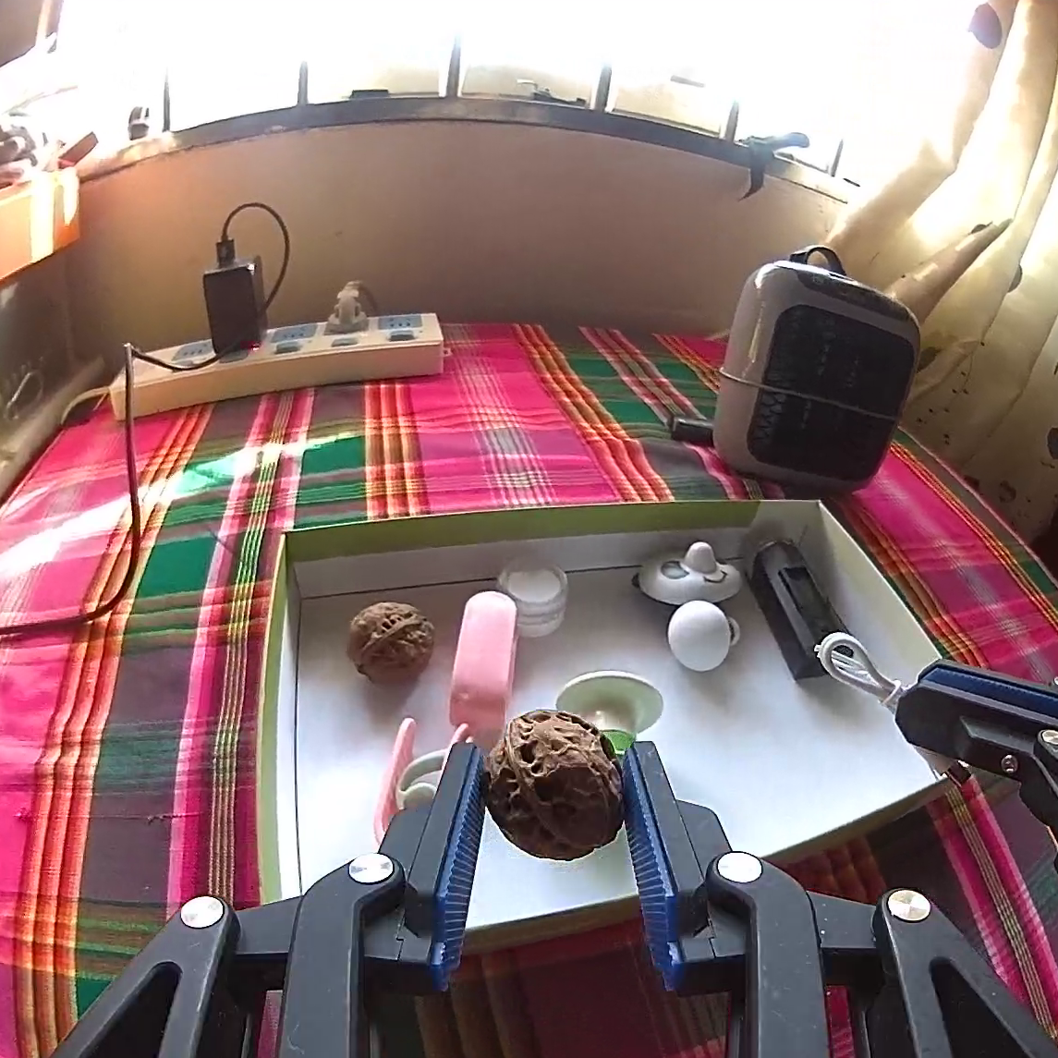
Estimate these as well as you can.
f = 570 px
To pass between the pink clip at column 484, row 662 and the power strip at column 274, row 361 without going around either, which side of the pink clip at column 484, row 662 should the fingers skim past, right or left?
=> left
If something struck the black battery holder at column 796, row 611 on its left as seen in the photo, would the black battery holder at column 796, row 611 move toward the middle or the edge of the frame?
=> the edge
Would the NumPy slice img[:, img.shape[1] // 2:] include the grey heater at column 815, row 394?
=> yes
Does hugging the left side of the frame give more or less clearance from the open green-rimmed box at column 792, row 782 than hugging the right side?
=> more
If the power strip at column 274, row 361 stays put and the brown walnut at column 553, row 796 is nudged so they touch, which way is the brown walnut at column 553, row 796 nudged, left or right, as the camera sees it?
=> left
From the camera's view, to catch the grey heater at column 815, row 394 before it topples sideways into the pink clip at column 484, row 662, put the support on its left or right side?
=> left
